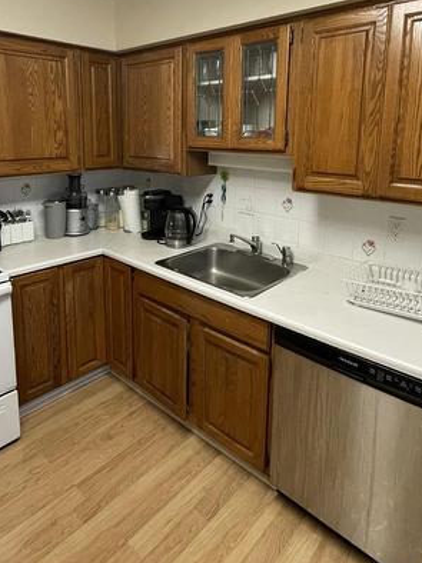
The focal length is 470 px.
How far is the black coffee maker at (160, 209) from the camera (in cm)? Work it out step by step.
Opposite edges: (157, 188), (157, 240)
Actual size: about 30.4 cm
Apparent size = 240 - 188 = 52 px
Depth = focal length * actual size / apparent size = 470 * 30.4 / 52 = 274.8 cm
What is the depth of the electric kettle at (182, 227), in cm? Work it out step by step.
Opposite edges: (180, 206), (180, 248)
Actual size: about 23.3 cm
Apparent size = 248 - 206 = 42 px
Depth = focal length * actual size / apparent size = 470 * 23.3 / 42 = 260.7 cm
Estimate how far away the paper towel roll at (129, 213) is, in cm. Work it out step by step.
Opposite edges: (128, 187), (131, 233)
Actual size: about 28.6 cm
Apparent size = sqrt((131 - 128)^2 + (233 - 187)^2) = 46 px
Depth = focal length * actual size / apparent size = 470 * 28.6 / 46 = 292.2 cm
